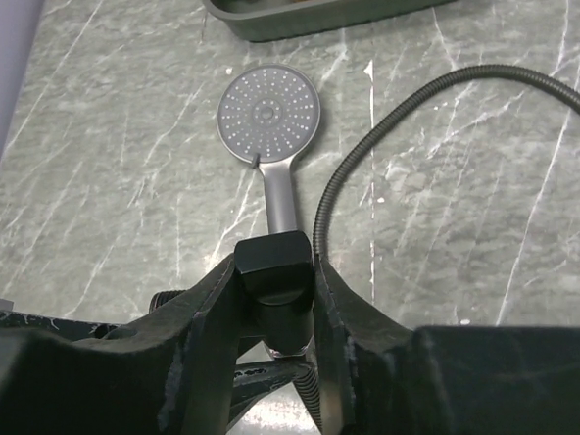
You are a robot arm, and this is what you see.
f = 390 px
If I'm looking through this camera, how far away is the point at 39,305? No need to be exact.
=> Approx. 46 centimetres
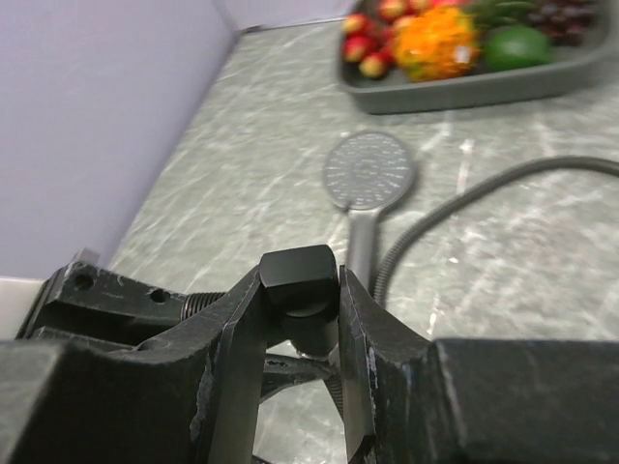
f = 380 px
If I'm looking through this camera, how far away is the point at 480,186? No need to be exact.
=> Approx. 45 centimetres
